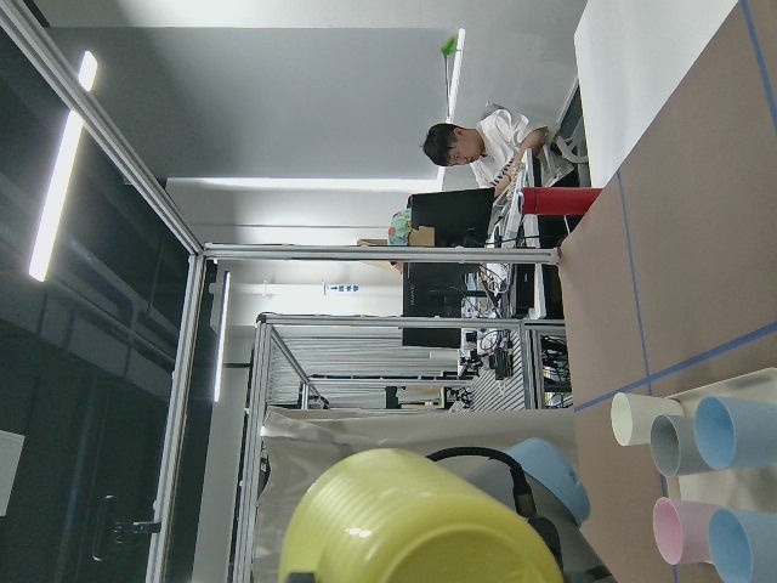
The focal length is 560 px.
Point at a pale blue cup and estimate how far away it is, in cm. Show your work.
Pixel: (735, 430)
Edge pixels: (735, 398), (735, 467)
Size in pixels = 467 - 398 = 69 px
Actual size ≈ 6.8 cm
Distance from the camera = focal length · actual size / size in pixels = 560 · 6.8 / 69 = 55.2 cm
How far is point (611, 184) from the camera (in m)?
1.092
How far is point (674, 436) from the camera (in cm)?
69.4
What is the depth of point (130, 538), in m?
1.239
